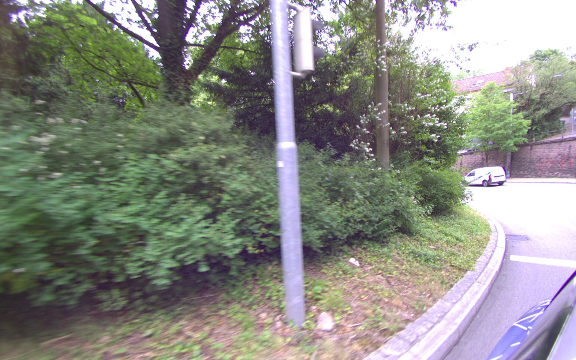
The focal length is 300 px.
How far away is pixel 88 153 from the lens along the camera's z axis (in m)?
3.65

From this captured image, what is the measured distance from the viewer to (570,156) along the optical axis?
93.4 ft

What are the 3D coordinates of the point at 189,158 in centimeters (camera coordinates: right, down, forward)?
(-92, -17, 291)

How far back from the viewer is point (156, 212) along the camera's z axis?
2877 mm

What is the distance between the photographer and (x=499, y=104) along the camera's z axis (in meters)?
32.4

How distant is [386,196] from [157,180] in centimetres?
401

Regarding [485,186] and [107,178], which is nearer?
[107,178]

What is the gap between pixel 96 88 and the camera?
9.60ft

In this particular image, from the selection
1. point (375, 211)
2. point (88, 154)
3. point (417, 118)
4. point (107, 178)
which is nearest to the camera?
point (107, 178)

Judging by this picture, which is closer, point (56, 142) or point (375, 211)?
point (56, 142)

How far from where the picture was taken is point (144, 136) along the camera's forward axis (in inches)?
120

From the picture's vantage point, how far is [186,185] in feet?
10.4

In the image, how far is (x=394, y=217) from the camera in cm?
594

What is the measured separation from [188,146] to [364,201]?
124 inches

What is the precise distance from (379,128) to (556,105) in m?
44.0

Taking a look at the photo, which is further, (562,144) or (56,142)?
(562,144)

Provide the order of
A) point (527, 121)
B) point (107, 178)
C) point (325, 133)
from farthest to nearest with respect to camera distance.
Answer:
point (527, 121) → point (325, 133) → point (107, 178)

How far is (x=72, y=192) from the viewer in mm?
2776

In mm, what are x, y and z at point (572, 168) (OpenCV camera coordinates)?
(27220, -747, 28088)

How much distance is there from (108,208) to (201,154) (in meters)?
0.97

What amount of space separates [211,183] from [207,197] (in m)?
0.17

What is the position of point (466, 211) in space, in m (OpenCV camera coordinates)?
(6.22, 1.15, 10.15)

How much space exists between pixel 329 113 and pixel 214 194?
9032 mm
